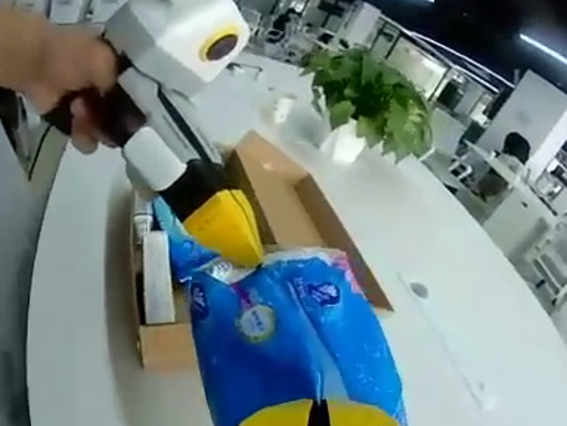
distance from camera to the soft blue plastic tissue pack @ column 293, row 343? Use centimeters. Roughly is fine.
I'd say 12 centimeters.

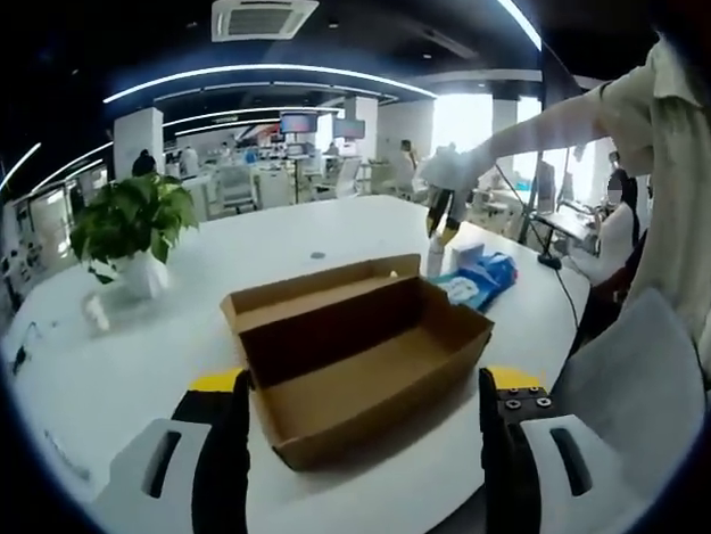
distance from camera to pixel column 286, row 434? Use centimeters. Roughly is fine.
I'd say 22 centimeters.

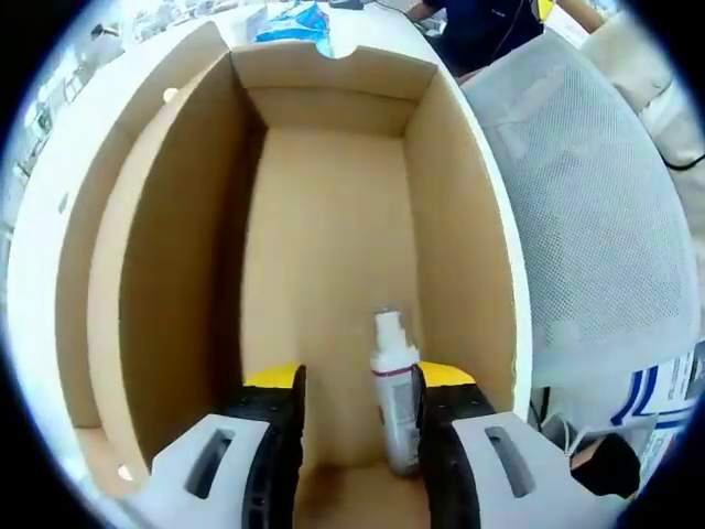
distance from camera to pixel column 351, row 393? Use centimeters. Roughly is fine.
I'd say 14 centimeters.

